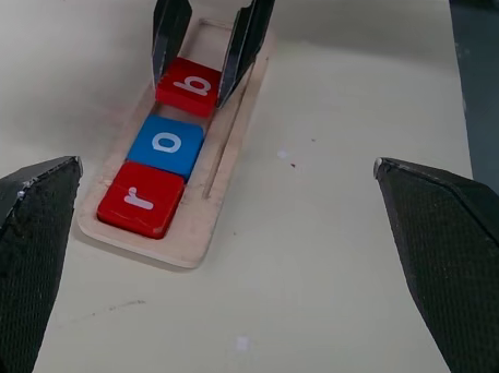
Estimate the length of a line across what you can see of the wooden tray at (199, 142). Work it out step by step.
Real span ≈ 5.7 cm
Opposite edges: (130, 120), (237, 155)
Span in pixels = √((237 − 130)² + (155 − 120)²) = 113 px
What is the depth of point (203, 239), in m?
0.18
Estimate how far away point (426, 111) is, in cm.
23.9
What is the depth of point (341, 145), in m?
0.22
